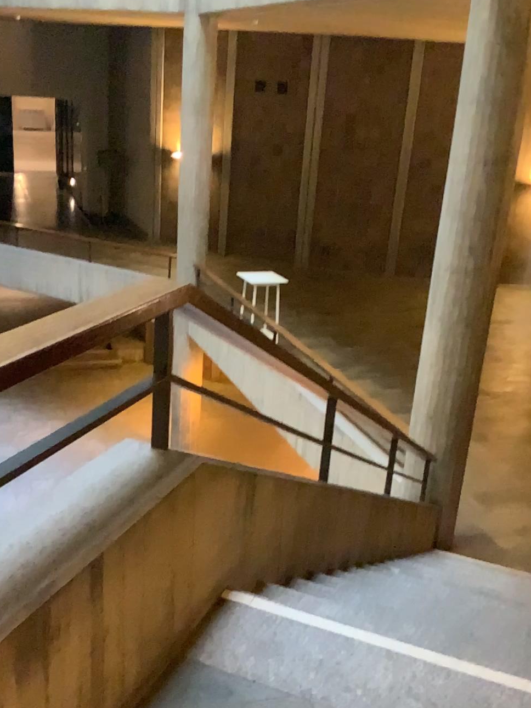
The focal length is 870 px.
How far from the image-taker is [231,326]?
264 cm

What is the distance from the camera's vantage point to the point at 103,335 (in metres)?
1.80

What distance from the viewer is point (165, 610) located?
2166mm

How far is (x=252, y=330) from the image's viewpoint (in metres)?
2.65

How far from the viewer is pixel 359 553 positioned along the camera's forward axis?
3.80 metres

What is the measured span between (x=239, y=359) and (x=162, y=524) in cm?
94

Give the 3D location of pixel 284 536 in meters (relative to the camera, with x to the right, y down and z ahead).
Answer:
(0.07, 0.66, 3.12)

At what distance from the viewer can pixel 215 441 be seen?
264 centimetres

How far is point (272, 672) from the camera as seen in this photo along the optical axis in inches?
86.4

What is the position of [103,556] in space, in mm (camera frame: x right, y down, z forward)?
(-334, 420, 1776)

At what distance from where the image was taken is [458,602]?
3.30 m

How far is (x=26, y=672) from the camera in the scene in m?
1.58

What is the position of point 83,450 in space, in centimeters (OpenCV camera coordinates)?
(-47, 25, 222)
